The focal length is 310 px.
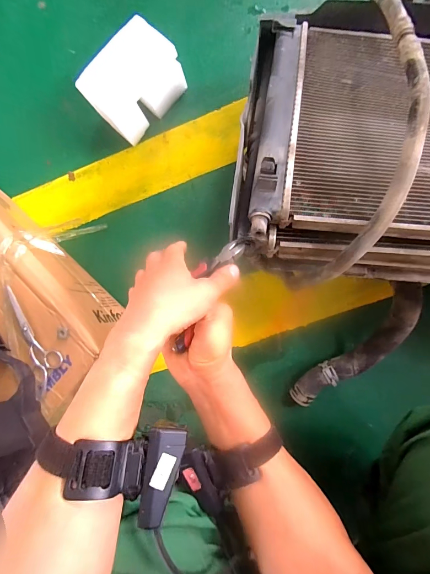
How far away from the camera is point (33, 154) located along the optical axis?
66.6 centimetres

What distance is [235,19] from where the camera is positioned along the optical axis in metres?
0.631

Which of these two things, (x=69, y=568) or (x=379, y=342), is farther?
(x=379, y=342)

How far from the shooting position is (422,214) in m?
0.334

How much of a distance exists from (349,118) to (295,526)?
474 mm

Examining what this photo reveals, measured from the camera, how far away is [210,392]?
0.317 m

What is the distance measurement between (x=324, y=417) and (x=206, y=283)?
419 mm

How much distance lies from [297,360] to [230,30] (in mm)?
681

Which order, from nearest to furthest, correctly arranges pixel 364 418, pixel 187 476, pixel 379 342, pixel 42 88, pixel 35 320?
pixel 187 476 < pixel 35 320 < pixel 379 342 < pixel 364 418 < pixel 42 88

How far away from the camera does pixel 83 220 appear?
0.651 m

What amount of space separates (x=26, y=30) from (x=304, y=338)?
905mm

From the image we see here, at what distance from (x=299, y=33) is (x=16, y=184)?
617 millimetres

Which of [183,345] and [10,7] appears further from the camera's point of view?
[10,7]

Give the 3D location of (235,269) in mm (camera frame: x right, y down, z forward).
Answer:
(23, -19, 339)

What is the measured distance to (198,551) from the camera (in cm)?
28.9

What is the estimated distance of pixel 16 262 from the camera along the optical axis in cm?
45.2

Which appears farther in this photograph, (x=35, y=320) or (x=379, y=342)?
(x=379, y=342)

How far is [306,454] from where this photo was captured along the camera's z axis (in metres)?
0.545

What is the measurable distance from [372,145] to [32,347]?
52.5cm

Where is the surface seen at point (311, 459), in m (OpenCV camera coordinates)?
(0.171, 0.304, 0.541)

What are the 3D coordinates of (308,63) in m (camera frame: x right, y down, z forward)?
(0.138, -0.329, 0.452)

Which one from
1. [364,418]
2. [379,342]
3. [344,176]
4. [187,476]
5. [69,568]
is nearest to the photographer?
[69,568]

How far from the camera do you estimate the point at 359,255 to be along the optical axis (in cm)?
33.4
